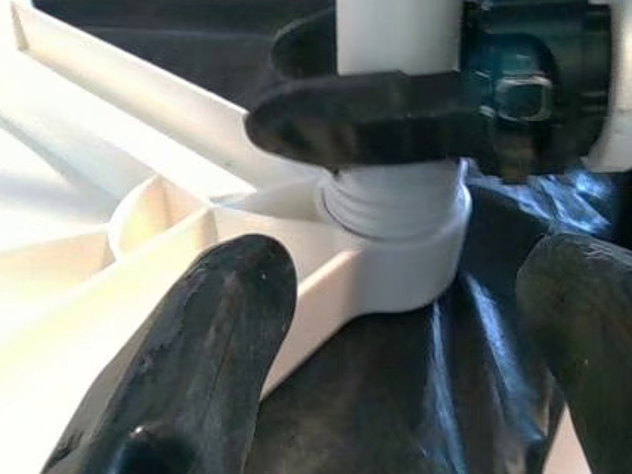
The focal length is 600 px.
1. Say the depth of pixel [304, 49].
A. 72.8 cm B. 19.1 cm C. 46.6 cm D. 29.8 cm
B
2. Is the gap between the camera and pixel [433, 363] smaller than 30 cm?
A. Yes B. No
A
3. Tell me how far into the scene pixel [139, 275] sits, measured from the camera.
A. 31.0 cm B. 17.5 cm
B
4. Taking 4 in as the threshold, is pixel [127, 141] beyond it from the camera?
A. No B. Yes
B
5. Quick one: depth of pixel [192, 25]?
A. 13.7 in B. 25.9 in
A
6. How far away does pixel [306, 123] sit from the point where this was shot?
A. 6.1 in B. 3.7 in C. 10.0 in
A
